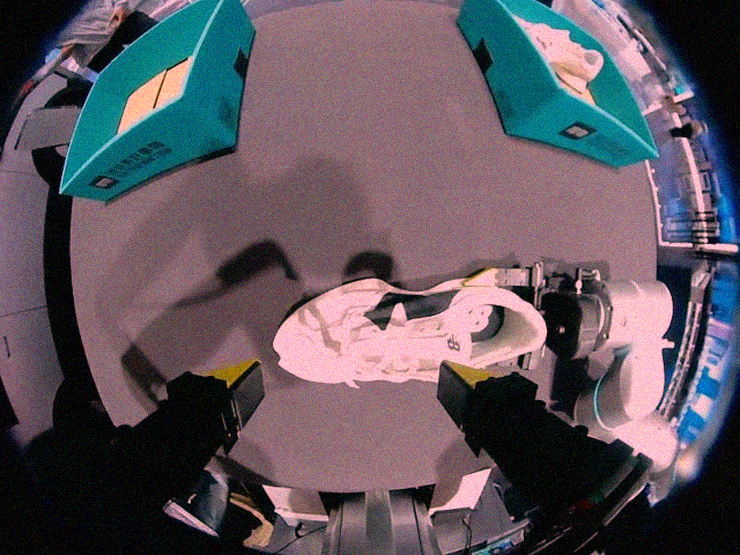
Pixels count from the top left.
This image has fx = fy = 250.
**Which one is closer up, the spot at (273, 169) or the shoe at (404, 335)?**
The shoe at (404, 335) is the nearer one.

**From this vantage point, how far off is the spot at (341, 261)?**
The depth is 11.6 inches.

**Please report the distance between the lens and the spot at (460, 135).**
Depth: 11.0 inches.

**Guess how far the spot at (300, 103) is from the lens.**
Roughly 10.8 inches.

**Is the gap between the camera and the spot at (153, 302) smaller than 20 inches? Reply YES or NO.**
YES

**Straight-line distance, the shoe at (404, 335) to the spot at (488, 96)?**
My estimate is 15.0 inches.

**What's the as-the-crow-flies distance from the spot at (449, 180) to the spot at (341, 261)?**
Close to 6.8 inches.

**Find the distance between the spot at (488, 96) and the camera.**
Roughly 10.7 inches.

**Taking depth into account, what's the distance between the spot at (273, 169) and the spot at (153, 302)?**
11.8 inches

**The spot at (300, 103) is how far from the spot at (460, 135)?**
About 9.0 inches.

